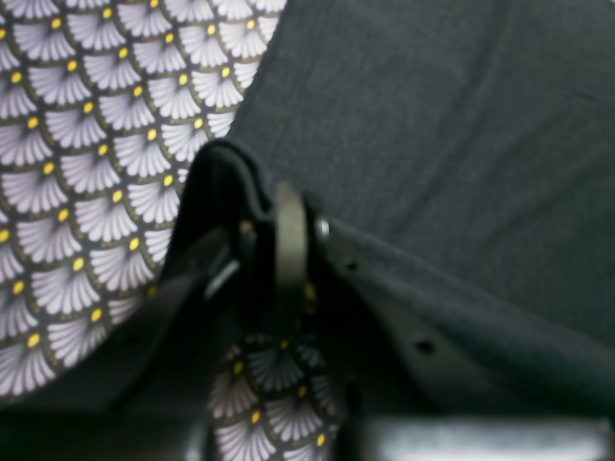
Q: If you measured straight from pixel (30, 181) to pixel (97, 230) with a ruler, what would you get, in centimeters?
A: 4.1
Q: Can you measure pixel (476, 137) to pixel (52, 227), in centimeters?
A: 26.9
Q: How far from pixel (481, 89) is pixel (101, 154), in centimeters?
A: 26.1
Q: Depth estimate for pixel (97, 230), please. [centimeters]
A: 16.8
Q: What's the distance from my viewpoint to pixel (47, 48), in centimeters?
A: 17.9
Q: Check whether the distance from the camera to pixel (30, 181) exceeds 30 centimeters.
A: no
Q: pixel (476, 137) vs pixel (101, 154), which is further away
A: pixel (476, 137)
